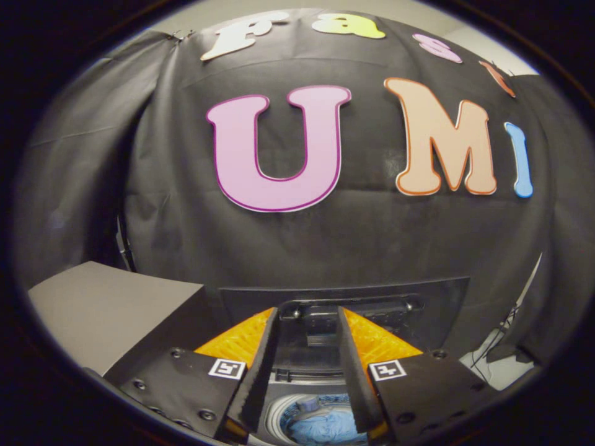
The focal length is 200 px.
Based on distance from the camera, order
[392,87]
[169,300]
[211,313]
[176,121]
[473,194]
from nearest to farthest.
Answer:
[169,300] → [211,313] → [392,87] → [473,194] → [176,121]

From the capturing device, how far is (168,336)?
142mm

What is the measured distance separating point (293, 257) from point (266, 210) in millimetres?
128

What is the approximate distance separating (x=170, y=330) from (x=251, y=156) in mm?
366

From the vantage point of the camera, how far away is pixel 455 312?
8.08 inches

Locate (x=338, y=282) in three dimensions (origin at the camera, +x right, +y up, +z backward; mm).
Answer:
(89, -151, -422)

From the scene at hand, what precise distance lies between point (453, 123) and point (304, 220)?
1.379ft

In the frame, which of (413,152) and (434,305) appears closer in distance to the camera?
(434,305)

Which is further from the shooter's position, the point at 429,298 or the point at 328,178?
the point at 328,178

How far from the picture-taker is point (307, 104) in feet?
1.101

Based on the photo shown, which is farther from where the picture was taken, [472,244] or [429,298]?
[472,244]

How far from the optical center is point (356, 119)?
1.088 feet

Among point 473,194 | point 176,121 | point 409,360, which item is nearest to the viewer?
point 409,360

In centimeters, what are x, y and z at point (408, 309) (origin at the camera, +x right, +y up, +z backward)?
(13.4, -12.1, -20.0)

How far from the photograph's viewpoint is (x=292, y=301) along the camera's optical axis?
227 mm

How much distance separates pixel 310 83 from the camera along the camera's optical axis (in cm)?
32.4

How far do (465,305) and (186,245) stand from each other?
801mm

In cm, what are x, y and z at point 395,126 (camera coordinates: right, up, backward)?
(18.4, 22.1, -32.1)

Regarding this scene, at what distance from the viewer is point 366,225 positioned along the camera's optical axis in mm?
385

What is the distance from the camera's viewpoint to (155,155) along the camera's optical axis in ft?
1.357

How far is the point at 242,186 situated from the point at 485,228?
0.594 metres

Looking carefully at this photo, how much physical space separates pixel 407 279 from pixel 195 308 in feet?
1.394

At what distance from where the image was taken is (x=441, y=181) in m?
0.329
